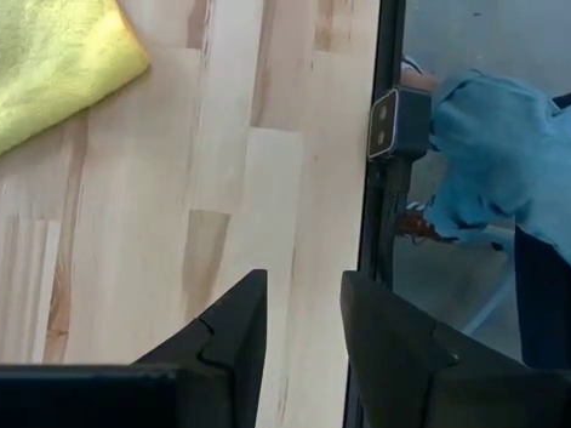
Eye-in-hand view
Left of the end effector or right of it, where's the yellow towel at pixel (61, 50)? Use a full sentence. In this image, the yellow towel sits on the gripper's left.
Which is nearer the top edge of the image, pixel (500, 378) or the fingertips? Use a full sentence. The fingertips are nearer the top of the image than pixel (500, 378).
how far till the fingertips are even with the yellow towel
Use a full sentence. Counting only the direction the gripper points, the yellow towel is ahead of the jaw tips by 21.8 centimeters.
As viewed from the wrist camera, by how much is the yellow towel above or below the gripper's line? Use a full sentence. In the gripper's frame, the yellow towel's up/down displacement from the approach line is 7.6 centimeters up.
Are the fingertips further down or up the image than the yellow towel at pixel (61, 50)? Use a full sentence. The fingertips are further down in the image.
